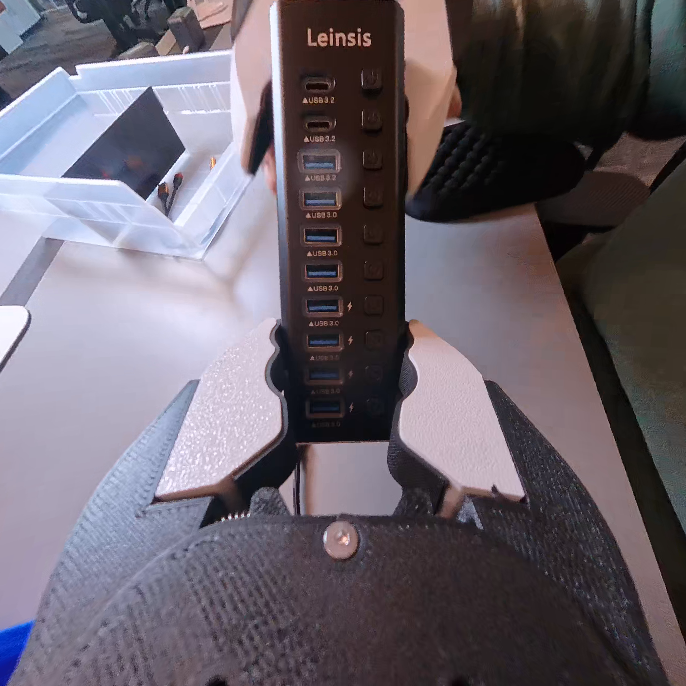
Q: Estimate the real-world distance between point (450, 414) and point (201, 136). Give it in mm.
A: Approx. 496mm
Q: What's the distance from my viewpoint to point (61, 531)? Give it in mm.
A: Approx. 215mm
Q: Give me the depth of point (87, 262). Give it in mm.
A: Approx. 354mm
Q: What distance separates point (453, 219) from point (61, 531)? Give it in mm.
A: Approx. 421mm
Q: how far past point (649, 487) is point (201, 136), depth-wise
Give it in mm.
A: Approx. 227mm
